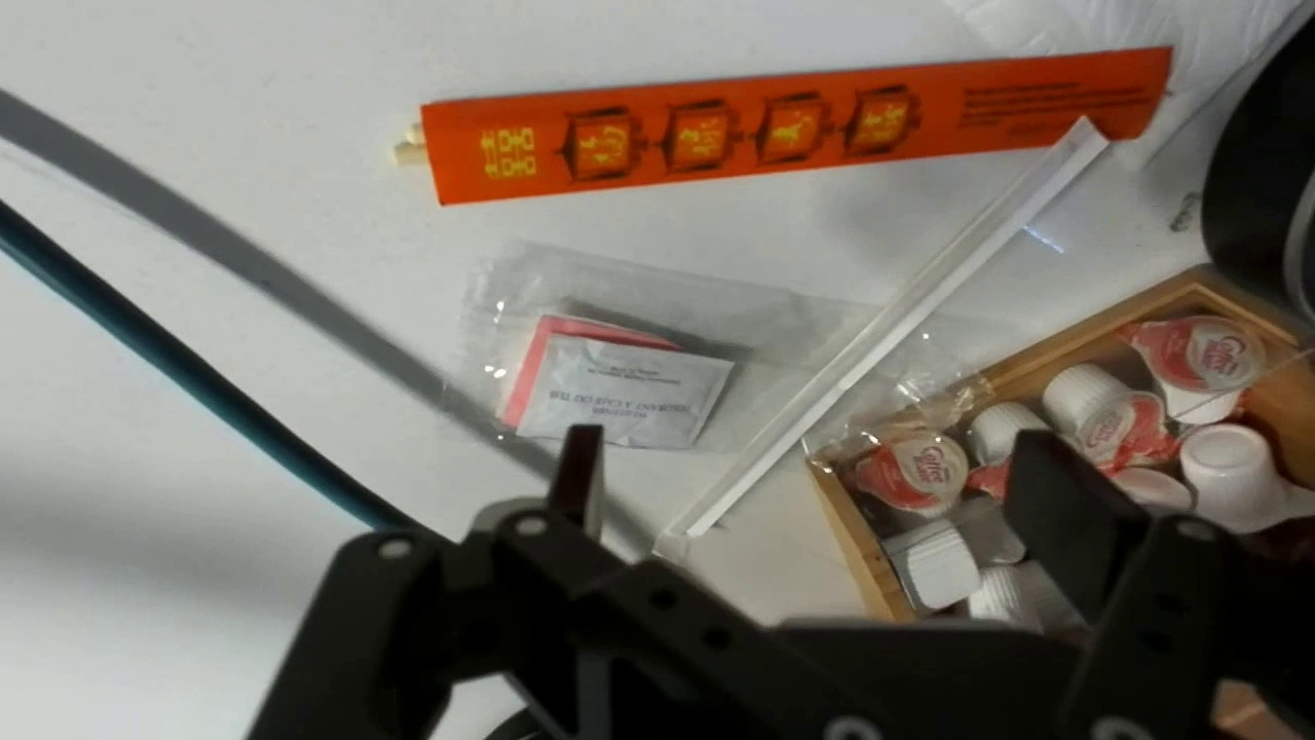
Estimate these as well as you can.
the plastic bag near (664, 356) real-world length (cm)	12.0
